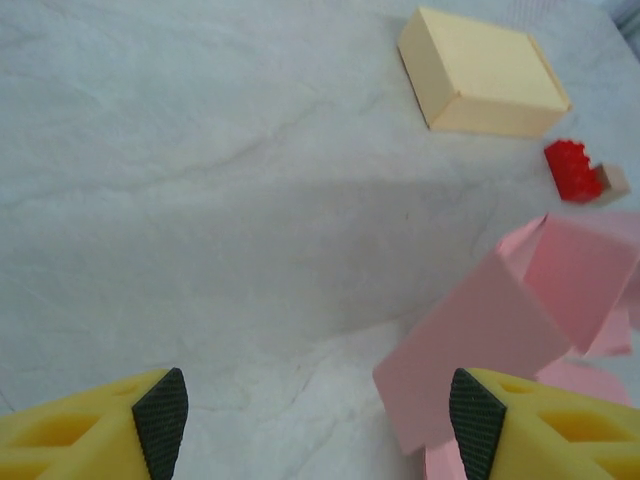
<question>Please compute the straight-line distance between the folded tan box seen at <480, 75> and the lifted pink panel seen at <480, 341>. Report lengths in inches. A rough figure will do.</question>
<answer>My estimate is 11 inches.</answer>
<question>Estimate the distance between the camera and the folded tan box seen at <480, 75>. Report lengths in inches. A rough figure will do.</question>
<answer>Estimated at 14 inches.</answer>
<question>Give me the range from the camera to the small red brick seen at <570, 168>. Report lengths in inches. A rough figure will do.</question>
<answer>About 15 inches.</answer>
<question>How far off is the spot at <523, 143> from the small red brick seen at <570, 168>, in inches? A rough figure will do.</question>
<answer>I get 2 inches.</answer>
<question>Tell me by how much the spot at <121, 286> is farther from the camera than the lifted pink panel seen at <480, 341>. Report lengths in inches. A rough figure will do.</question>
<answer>Around 2 inches deeper.</answer>
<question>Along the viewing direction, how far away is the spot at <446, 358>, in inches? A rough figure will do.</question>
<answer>It's about 7 inches away.</answer>
